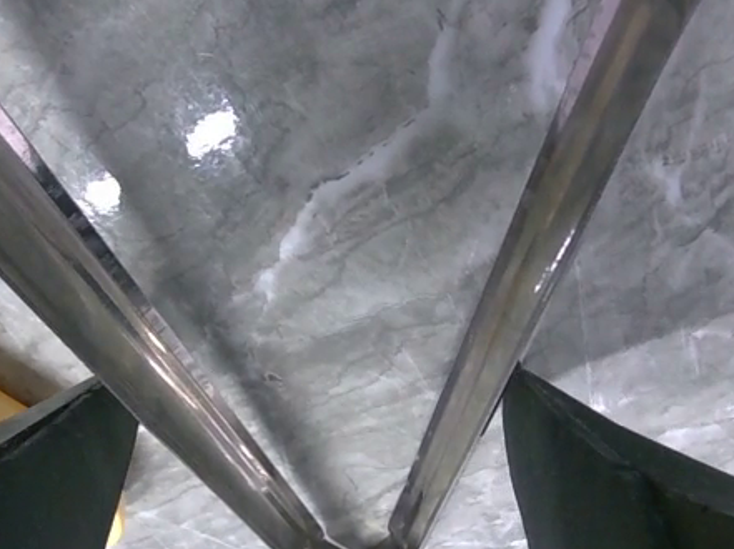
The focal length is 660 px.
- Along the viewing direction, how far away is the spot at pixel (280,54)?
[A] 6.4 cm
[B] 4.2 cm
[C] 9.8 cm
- C
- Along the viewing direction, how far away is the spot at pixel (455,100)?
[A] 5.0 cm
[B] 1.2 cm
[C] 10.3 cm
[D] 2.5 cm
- C
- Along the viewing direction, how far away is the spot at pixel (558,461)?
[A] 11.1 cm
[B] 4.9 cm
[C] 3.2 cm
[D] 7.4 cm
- A
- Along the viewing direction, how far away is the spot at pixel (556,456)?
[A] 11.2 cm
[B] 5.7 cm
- A
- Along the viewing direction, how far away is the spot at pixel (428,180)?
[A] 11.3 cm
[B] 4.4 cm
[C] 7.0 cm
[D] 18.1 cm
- A
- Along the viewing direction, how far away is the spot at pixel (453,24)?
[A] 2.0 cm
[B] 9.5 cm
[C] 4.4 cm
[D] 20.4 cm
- B
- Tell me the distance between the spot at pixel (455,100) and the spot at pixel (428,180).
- 1.5 cm.
